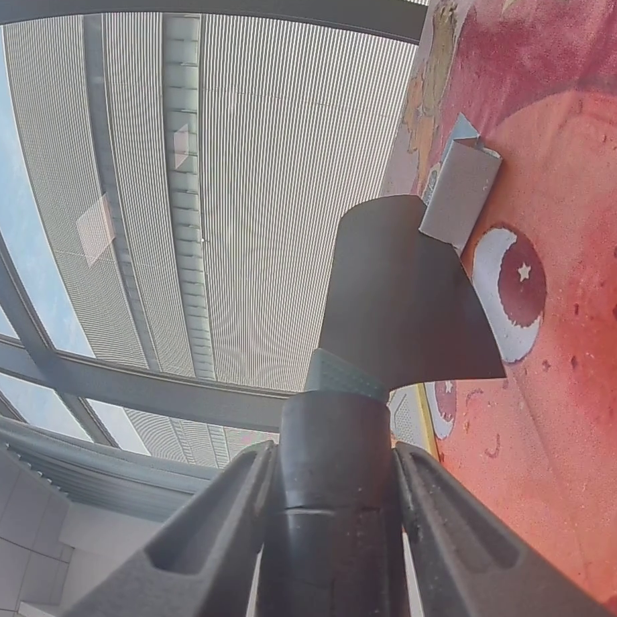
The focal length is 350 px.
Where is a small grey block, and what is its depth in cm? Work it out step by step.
Pixel: (459, 189)
Edge pixels: (439, 240), (480, 140)
Size in pixels = √((480 - 439)² + (240 - 140)²) = 108 px
Physical size ≈ 5.7 cm
Distance = focal length · physical size / size in pixels = 350 · 5.7 / 108 = 18.5 cm
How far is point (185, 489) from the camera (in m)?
1.710
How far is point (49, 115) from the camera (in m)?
0.765
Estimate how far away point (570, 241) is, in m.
0.108
